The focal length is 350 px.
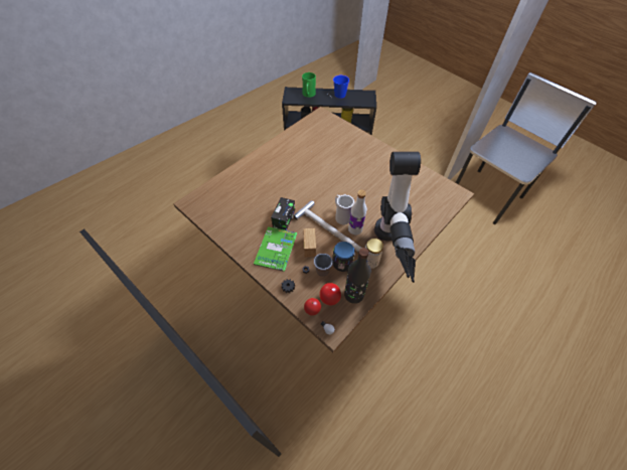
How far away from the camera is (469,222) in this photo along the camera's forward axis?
2612mm

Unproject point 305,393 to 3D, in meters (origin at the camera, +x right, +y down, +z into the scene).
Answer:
(-0.044, 0.866, 1.935)

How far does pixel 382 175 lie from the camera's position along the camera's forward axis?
1685 millimetres

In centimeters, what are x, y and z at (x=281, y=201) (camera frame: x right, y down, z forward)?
(-13.7, -14.2, 149.5)

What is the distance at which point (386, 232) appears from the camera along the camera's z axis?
1.45 m

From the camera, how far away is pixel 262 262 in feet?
4.58

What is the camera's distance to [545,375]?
6.550 ft

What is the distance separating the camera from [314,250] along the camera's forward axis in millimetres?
1381

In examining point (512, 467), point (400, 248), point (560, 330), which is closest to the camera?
point (400, 248)

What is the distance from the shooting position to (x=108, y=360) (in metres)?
2.02

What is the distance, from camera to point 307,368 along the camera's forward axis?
2008mm

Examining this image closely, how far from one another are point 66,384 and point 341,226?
1.78 meters

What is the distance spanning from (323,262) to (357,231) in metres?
0.21

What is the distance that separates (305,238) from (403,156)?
1.588ft

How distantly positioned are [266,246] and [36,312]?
1.76 meters

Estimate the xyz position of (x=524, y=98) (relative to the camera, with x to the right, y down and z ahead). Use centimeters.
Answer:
(139.8, -90.6, 233.0)

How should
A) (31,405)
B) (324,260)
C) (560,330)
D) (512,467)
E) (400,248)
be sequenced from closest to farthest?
(400,248) < (324,260) < (512,467) < (31,405) < (560,330)

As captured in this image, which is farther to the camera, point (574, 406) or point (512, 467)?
point (574, 406)

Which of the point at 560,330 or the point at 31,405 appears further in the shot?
the point at 560,330

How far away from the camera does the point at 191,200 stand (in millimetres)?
1588

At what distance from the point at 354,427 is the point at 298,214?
1172mm

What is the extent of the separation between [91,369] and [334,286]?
1628 mm

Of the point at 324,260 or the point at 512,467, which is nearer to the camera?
the point at 324,260
